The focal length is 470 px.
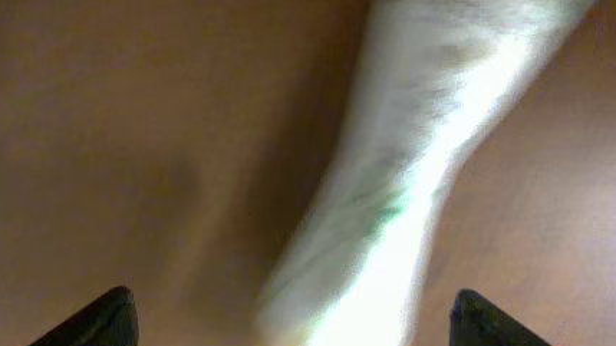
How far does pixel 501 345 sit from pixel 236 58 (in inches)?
6.06

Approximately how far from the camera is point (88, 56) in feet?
0.652

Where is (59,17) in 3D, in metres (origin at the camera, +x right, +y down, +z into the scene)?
(-0.111, -0.069, 0.198)

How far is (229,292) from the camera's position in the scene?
0.201 m

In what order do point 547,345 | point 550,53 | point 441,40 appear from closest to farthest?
point 547,345 < point 441,40 < point 550,53

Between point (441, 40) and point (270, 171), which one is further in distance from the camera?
point (270, 171)

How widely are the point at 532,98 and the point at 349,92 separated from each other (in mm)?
73

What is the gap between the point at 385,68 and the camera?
160 mm

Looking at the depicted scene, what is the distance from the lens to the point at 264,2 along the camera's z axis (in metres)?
0.193

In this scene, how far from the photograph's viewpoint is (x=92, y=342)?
0.249 ft

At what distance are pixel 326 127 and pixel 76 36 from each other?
0.386 feet

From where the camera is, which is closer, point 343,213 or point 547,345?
point 547,345

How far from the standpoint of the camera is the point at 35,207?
0.204 m

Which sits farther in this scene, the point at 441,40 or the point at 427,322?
the point at 427,322

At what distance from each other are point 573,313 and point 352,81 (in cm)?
12.8

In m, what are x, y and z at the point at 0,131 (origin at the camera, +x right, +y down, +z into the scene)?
(-0.139, -0.019, 0.203)

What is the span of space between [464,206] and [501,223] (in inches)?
0.63

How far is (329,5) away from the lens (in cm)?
19.1

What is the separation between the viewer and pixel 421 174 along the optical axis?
0.163 meters

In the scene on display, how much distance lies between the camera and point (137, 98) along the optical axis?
198 mm

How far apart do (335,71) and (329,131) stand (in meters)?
0.025

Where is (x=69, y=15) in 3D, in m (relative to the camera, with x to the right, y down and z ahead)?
(-0.106, -0.070, 0.198)

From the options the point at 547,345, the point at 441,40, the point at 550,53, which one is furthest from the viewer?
the point at 550,53
